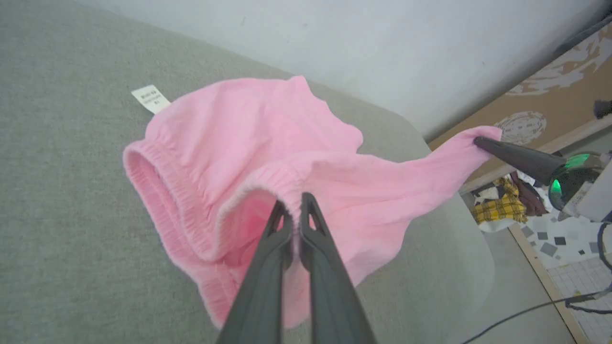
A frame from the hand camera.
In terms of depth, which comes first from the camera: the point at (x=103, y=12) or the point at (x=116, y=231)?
The point at (x=116, y=231).

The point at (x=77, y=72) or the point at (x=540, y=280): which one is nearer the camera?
The point at (x=77, y=72).

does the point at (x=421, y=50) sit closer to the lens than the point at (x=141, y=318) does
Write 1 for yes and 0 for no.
0

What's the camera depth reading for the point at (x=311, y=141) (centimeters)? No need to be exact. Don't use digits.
Thirty-one centimetres.

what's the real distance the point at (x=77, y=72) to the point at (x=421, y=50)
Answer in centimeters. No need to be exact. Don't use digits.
Seventy-five centimetres.

